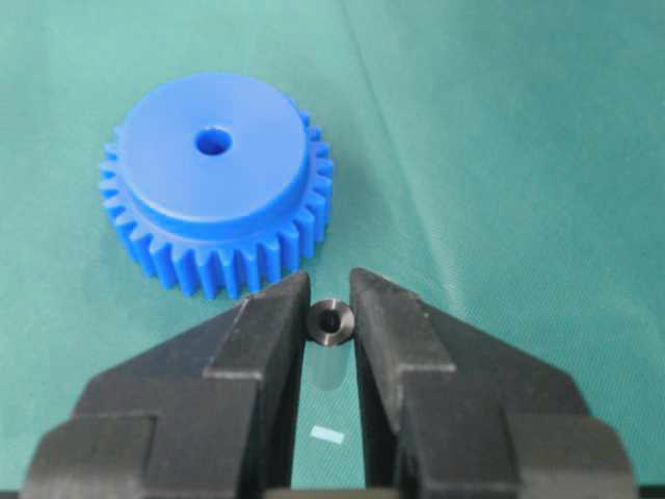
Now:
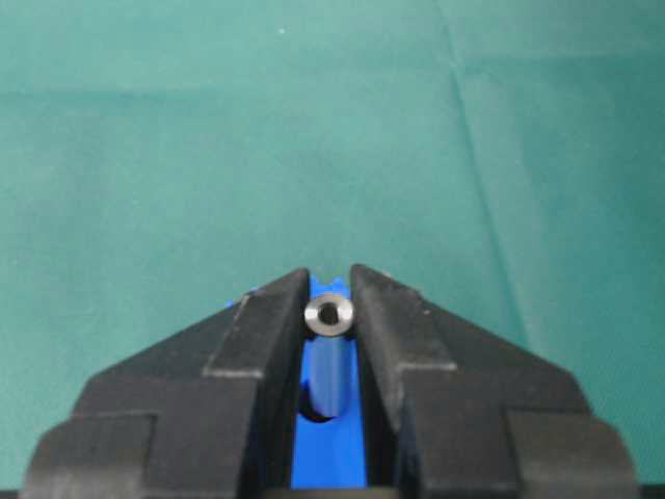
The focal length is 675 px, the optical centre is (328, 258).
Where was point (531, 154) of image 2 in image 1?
out of view
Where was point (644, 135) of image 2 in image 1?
out of view
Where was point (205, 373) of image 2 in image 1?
on the gripper
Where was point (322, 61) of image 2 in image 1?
out of view
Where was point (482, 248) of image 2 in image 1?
[354, 51]
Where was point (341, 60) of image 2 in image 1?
out of view
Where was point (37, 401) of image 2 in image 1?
[15, 176]
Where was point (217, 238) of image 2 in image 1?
[147, 59]
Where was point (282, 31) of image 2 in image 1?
out of view
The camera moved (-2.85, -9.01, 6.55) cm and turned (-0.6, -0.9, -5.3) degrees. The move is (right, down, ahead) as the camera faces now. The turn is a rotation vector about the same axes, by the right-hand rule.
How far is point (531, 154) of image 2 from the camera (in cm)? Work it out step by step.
Match in image 1: out of view, so can't triangulate
Estimated depth ≈ 25.2 cm
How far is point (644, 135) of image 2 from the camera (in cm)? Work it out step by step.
Match in image 1: out of view, so can't triangulate
Estimated depth ≈ 25.8 cm
